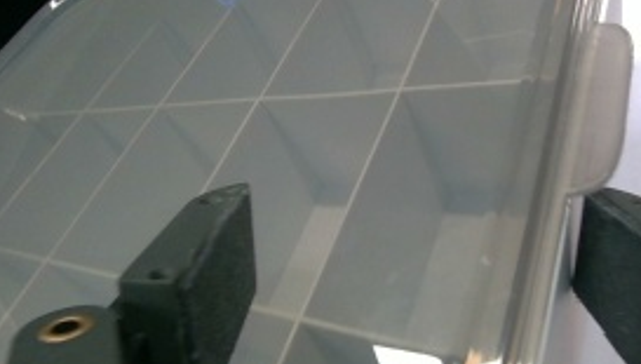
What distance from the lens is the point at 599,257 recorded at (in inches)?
3.28

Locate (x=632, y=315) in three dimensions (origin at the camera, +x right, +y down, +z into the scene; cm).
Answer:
(4.9, 2.1, 7.5)

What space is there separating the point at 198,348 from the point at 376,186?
84 mm

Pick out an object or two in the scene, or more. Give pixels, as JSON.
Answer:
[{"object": "small side clasp", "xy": [602, 104]}]

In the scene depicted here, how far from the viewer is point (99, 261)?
194mm

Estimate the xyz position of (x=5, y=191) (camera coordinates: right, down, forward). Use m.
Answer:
(-0.147, 0.005, 0.256)

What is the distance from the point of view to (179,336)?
70 mm

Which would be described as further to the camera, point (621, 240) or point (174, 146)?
point (174, 146)

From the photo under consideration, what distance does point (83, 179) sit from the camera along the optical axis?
234mm

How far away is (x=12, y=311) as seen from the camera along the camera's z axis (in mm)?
199

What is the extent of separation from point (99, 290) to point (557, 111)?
6.23 inches

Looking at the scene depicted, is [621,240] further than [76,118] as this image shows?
No

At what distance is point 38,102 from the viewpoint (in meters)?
0.30

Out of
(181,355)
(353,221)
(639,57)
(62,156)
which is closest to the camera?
(181,355)

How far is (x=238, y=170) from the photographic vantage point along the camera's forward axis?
0.19 m

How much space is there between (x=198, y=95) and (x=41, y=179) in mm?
85

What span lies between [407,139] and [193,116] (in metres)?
0.11

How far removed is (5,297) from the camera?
0.21 metres
